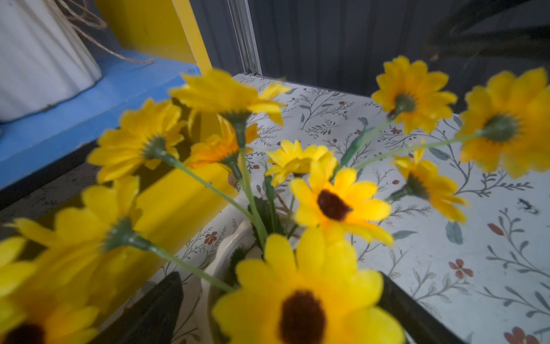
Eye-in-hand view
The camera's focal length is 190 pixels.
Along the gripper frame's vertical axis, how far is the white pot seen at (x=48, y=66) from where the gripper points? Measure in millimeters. Move the gripper 89 millimeters up.
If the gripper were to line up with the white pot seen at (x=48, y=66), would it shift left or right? For the white pot seen at (x=48, y=66), it's left.
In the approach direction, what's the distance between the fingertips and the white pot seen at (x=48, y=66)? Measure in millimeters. It's 75 millimeters.
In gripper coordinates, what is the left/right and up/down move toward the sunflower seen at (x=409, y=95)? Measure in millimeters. Shift 72 millimeters right and 76 millimeters up.
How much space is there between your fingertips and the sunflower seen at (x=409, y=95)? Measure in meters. Distance is 0.11 meters.
